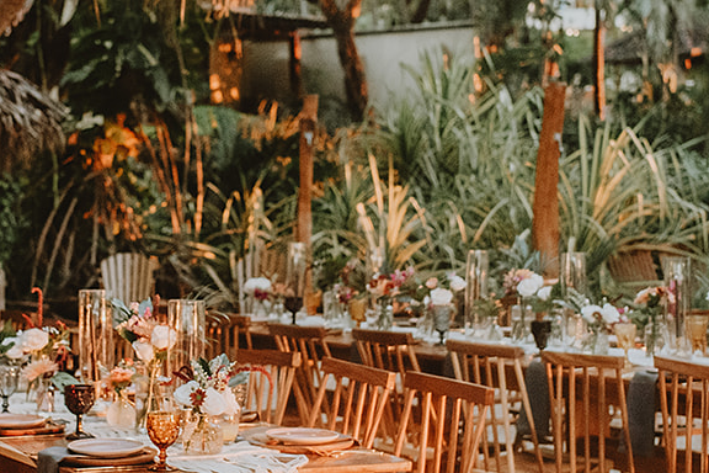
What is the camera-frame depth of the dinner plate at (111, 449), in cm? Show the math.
Edges: (68, 450), (155, 451)
Actual span parallel to the image plane ~ 25.4 cm
Apparent span = sqrt((155 - 68)**2 + (451 - 450)**2) = 87 px
Focal length ~ 1450 px
Depth = focal length * actual span / apparent span = 1450 * 25.4 / 87 = 423.3 cm
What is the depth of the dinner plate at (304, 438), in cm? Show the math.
Edges: (264, 437), (356, 442)
Actual span parallel to the image plane ~ 28.6 cm
Apparent span = sqrt((356 - 264)**2 + (442 - 437)**2) = 92 px
Depth = focal length * actual span / apparent span = 1450 * 28.6 / 92 = 450.8 cm
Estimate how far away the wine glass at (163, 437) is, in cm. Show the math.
Edges: (182, 410), (156, 470)
Actual span parallel to the image plane ~ 18.6 cm
Apparent span = sqrt((182 - 156)**2 + (470 - 410)**2) = 65 px
Depth = focal length * actual span / apparent span = 1450 * 18.6 / 65 = 414.9 cm
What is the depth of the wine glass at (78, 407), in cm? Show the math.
Edges: (74, 381), (85, 436)
Actual span parallel to the image plane ~ 17.0 cm
Apparent span = sqrt((85 - 74)**2 + (436 - 381)**2) = 56 px
Depth = focal length * actual span / apparent span = 1450 * 17.0 / 56 = 440.2 cm
